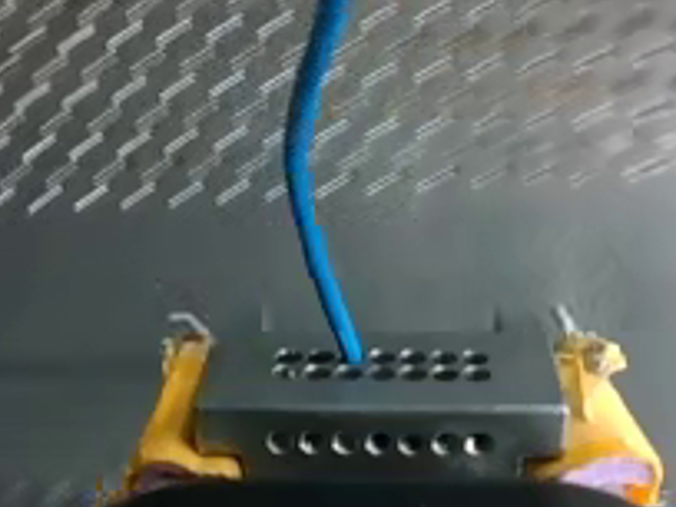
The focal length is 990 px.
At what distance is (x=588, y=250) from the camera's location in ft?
1.31

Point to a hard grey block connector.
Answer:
[376,422]

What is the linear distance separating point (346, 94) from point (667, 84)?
125mm

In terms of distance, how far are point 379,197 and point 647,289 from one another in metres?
0.12

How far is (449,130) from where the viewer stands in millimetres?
403

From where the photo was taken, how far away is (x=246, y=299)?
0.43m

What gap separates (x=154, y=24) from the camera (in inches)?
16.41

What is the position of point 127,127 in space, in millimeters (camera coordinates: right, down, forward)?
(-87, -52, 427)

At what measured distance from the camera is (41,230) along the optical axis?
442 millimetres

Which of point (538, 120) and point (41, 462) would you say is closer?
point (538, 120)

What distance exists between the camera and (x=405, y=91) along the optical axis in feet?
1.32

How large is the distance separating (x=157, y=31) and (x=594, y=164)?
0.603 ft

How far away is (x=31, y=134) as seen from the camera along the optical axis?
1.428ft

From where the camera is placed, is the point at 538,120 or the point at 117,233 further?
the point at 117,233

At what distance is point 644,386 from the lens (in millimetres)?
402

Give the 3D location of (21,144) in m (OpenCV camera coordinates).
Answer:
(-0.134, -0.046, 0.437)

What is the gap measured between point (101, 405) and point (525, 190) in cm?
21.0

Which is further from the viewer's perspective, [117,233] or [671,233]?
[117,233]
